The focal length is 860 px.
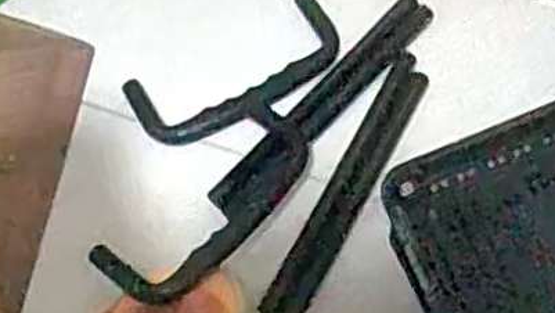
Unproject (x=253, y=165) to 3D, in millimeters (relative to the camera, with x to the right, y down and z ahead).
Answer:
(-20, 8, 737)

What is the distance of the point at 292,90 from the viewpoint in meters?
0.761

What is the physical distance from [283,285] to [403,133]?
170mm

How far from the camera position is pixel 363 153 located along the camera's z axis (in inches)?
28.92

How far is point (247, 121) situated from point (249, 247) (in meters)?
0.121

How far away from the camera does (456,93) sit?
0.746m

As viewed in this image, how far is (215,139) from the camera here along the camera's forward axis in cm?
75.2

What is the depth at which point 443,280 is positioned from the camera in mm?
654

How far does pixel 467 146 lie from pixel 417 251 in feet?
0.290

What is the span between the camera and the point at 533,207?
0.659m

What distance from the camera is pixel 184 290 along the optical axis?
668mm

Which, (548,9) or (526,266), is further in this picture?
(548,9)

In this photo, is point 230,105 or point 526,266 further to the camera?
point 230,105

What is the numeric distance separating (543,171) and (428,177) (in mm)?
92

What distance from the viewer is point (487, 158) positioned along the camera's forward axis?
65.2 centimetres

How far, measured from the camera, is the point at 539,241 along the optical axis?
65.7 cm

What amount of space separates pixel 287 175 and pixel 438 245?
0.144m

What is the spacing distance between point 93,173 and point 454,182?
1.005 ft

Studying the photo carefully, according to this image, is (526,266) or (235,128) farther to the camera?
(235,128)

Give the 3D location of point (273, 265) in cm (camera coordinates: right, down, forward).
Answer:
(-0.3, 8.8, 69.3)

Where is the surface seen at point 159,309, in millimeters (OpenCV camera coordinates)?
(-90, 117, 661)
